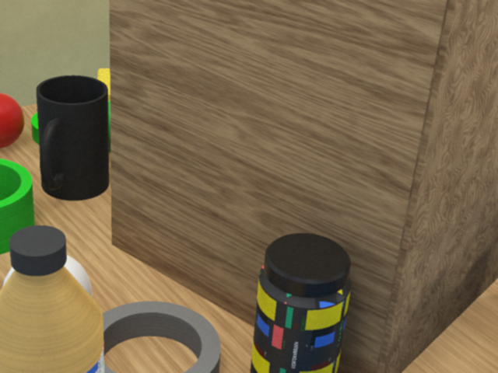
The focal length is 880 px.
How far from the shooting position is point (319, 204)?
62.0cm

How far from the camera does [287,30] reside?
582 millimetres

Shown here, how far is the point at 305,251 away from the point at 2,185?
0.357m

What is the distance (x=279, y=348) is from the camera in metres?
0.596

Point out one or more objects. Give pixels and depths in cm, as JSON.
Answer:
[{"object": "jar", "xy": [301, 305], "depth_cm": 57.4}]

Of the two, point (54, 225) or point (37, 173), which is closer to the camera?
point (54, 225)

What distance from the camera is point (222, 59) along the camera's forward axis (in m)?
0.629

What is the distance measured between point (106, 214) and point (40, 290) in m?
0.368

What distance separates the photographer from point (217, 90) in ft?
2.112

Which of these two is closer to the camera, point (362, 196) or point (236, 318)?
point (362, 196)

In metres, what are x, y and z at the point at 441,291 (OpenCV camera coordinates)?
(0.149, 0.081, 0.682)

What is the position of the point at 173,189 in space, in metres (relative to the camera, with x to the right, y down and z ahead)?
(-0.062, 0.002, 0.716)

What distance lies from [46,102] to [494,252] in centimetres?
42.2

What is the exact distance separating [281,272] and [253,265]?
4.57 inches

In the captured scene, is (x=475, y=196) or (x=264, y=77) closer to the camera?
(x=264, y=77)

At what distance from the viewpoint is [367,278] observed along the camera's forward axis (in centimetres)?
61.6

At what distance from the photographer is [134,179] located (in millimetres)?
745

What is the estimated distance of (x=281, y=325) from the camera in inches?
23.10
